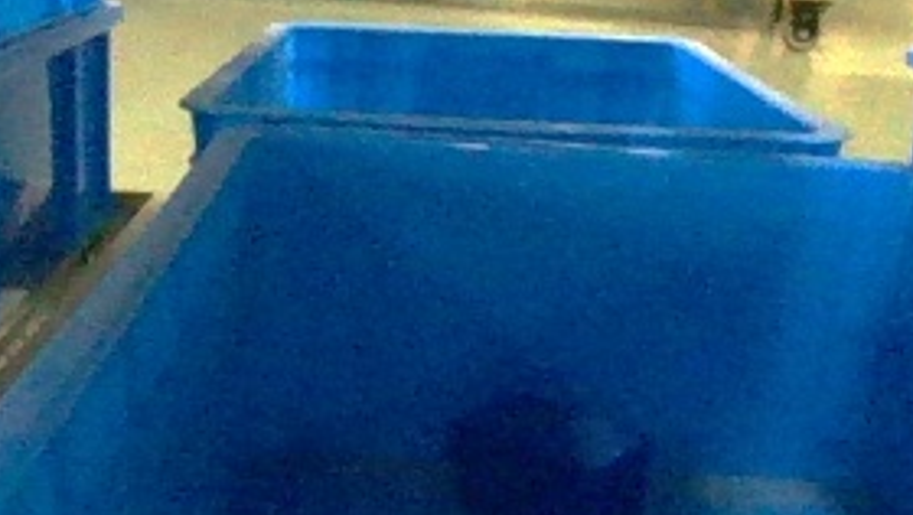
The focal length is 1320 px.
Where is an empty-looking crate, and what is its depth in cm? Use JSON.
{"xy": [327, 73], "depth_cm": 100.0}
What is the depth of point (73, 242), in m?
0.912
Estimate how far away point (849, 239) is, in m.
0.579
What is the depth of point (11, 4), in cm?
77.1
